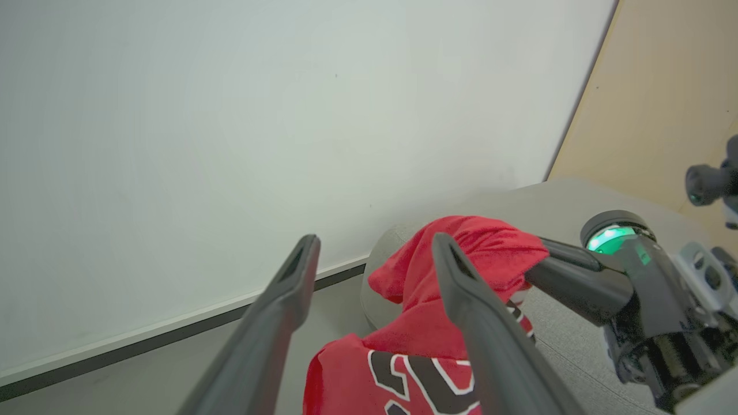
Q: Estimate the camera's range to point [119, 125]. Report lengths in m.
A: Roughly 0.43 m
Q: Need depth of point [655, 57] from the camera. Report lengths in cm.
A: Roughly 99 cm
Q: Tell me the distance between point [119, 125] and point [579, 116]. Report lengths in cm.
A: Roughly 162 cm
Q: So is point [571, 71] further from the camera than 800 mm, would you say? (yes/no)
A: Yes
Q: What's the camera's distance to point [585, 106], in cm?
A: Roughly 122 cm
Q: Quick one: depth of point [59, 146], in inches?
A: Roughly 16 in
